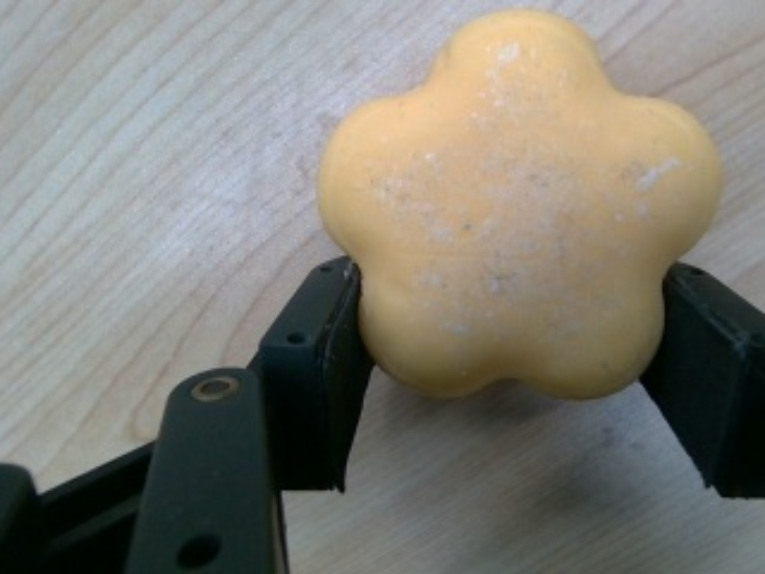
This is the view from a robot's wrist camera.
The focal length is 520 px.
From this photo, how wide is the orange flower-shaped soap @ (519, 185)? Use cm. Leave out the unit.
5.2
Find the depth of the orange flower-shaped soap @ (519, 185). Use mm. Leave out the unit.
71
